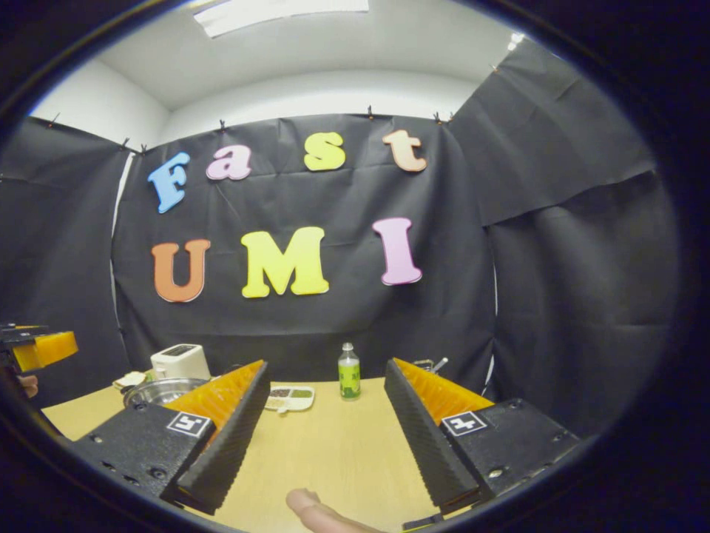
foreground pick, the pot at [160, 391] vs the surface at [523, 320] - The pot at [160, 391]
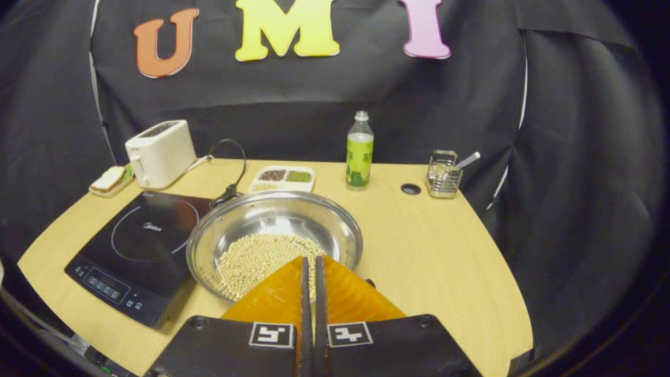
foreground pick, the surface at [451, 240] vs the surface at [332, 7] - The surface at [451, 240]
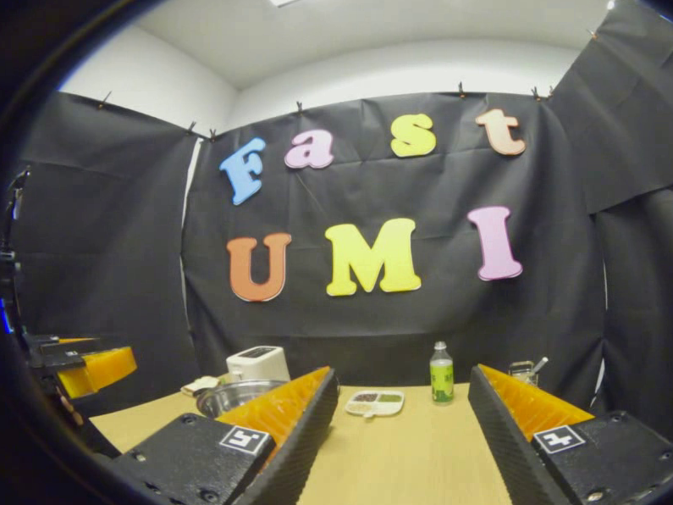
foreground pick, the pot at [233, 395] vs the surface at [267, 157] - The pot at [233, 395]
